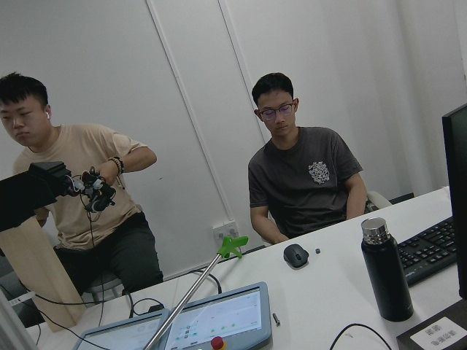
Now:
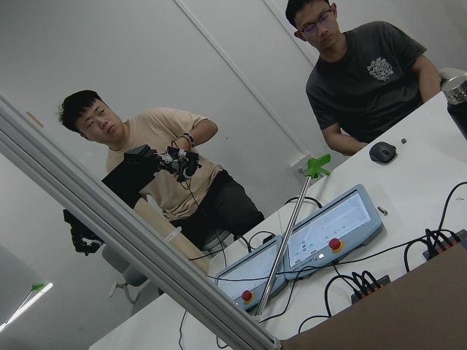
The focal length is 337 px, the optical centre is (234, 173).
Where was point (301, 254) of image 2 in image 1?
[181, 340]
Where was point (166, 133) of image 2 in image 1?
[96, 153]
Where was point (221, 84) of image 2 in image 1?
[173, 125]
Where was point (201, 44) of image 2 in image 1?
[167, 81]
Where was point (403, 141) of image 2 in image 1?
[317, 251]
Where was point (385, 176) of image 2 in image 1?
[290, 282]
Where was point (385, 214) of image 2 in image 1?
[277, 324]
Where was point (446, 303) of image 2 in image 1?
out of view
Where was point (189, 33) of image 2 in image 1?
[160, 67]
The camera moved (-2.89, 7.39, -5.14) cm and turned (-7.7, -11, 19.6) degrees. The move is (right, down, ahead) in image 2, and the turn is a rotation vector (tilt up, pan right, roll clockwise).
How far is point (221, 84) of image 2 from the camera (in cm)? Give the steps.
Same point in image 1: (173, 125)
Lens distortion: small
Corrected for the turn = (173, 125) rotated by (7.7, 11, -19.6) degrees = (216, 93)
Disparity in y = 93 - 84 = 9 px, too small to triangulate
Estimated depth: about 231.6 cm
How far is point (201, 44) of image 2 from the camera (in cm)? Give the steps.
Same point in image 1: (167, 81)
Lens distortion: small
Corrected for the turn = (167, 81) rotated by (7.7, 11, -19.6) degrees = (195, 52)
Disparity in y = 52 - 44 = 8 px, too small to triangulate
Estimated depth: about 222.2 cm
